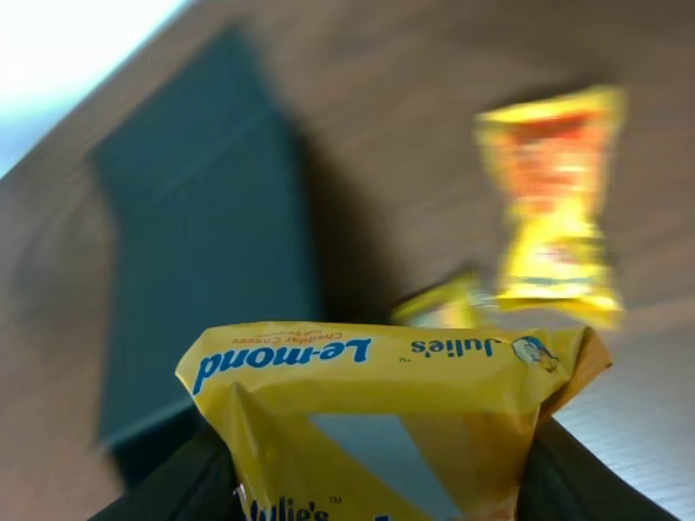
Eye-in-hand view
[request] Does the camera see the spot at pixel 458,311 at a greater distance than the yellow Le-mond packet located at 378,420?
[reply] yes
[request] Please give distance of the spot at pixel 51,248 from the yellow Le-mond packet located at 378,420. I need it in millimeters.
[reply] The real-world distance between the spot at pixel 51,248 and the yellow Le-mond packet located at 378,420 is approximately 486 mm.
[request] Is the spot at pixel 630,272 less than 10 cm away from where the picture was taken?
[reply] no
